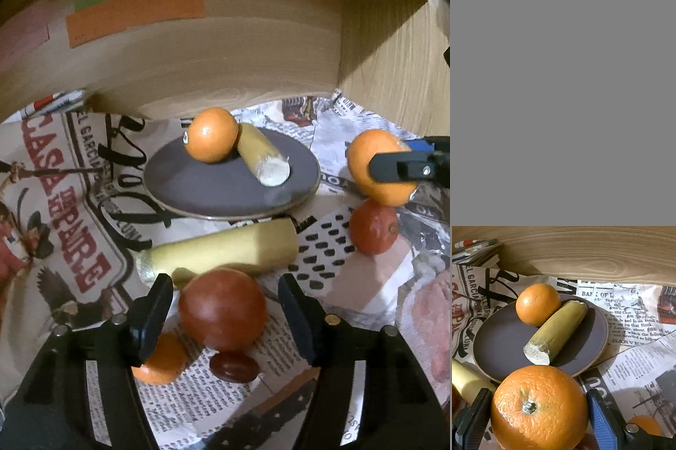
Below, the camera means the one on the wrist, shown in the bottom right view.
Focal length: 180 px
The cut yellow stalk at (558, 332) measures 3.6 cm across.
